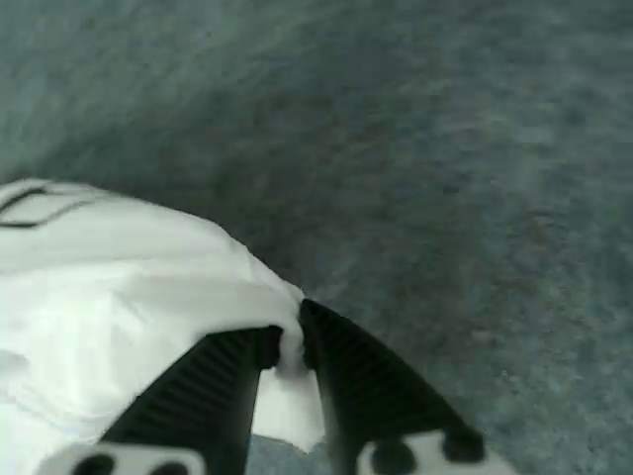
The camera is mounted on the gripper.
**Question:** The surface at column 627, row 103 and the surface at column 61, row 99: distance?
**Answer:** It comes to 31.8 cm.

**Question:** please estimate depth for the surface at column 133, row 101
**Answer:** It's about 25.9 cm away.

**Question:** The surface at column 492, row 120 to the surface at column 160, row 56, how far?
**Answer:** About 19.0 cm apart.

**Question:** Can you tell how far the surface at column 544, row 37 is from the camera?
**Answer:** Estimated at 24.2 cm.

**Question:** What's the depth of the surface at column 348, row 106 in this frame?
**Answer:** Its depth is about 25.2 cm.

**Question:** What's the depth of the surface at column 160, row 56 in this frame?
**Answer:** It's roughly 25.6 cm from the lens.

